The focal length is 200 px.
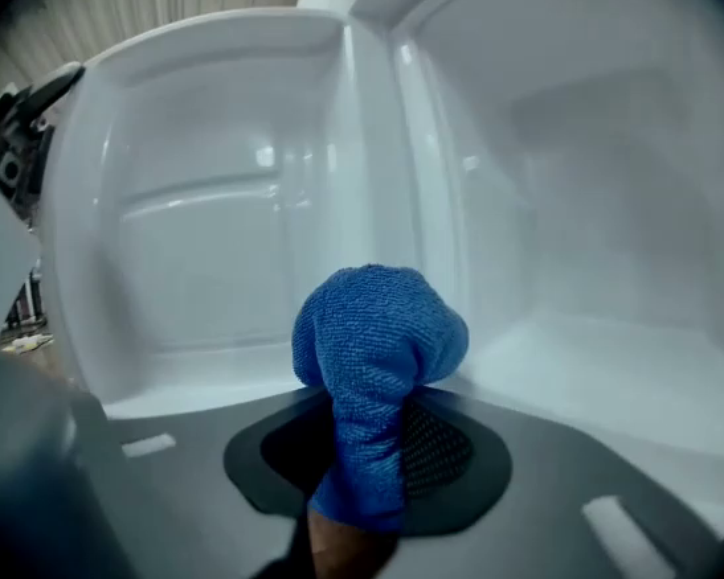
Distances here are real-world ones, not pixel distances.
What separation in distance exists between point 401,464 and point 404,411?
29mm

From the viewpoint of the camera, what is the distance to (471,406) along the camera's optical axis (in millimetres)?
70

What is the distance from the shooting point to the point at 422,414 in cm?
7.5

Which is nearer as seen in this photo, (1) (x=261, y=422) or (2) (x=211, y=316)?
(1) (x=261, y=422)

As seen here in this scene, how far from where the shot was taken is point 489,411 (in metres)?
0.06

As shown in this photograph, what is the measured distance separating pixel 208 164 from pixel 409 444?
0.788 ft

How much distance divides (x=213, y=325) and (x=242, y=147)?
0.497 ft

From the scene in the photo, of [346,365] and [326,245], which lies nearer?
[346,365]

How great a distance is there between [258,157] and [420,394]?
197 mm

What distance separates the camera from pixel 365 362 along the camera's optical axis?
0.08 meters

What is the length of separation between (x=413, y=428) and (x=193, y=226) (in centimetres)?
20.8

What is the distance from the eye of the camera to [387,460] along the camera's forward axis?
0.08 m

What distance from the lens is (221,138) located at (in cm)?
12.5

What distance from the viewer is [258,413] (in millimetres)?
67

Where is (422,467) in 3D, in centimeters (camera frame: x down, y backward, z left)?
(8.0, -7.0, -2.6)

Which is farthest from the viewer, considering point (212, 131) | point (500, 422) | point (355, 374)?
point (212, 131)

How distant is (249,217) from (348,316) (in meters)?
0.12

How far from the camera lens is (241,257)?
15.0 cm

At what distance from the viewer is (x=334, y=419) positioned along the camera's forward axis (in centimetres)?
8.6

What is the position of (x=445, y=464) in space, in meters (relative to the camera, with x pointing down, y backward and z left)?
(0.067, -0.058, -0.031)

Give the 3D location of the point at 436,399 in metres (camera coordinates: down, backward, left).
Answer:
(0.050, -0.080, -0.033)

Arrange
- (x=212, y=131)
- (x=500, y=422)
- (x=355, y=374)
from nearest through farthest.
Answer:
(x=500, y=422) < (x=355, y=374) < (x=212, y=131)

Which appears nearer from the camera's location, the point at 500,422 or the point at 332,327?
the point at 500,422
